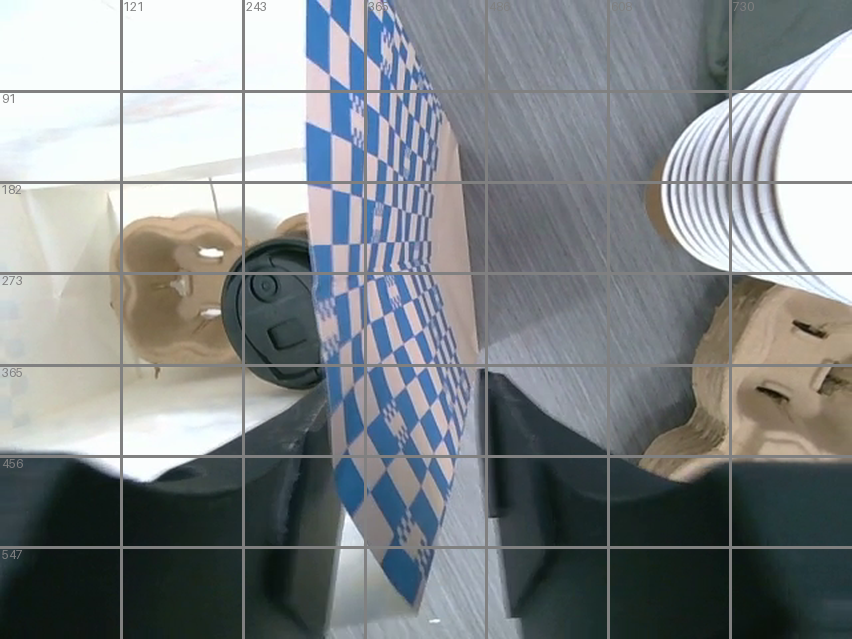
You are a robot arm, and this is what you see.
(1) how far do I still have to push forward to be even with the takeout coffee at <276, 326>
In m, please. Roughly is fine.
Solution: About 0.10 m.
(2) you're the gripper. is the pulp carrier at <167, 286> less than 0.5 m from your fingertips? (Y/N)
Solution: Y.
